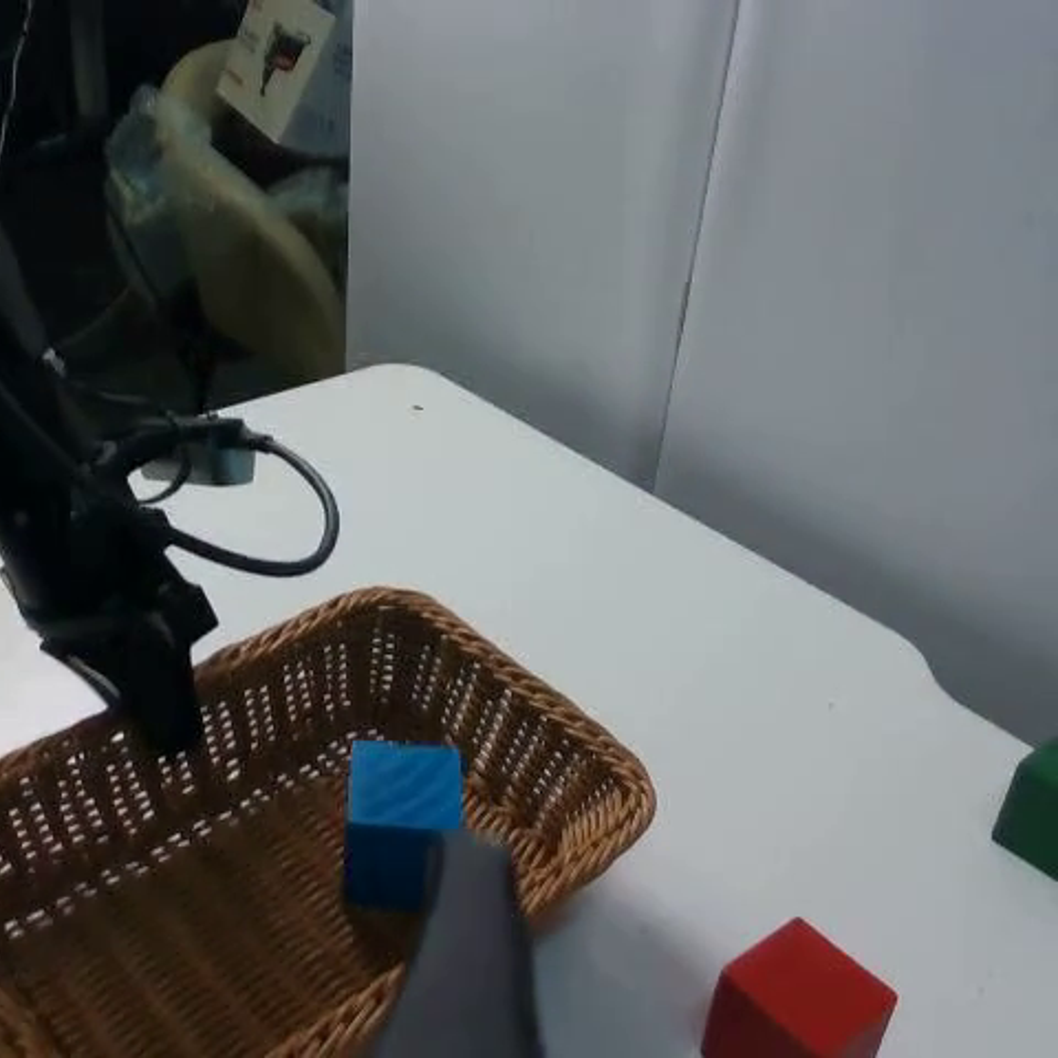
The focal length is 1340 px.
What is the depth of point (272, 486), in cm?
94.0
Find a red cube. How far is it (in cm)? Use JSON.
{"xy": [796, 997], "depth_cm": 52.1}
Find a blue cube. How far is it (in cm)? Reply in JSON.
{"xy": [404, 787], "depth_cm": 58.7}
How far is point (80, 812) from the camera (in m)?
0.606
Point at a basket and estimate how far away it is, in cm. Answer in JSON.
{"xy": [100, 898], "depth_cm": 60.0}
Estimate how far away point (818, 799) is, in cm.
69.1
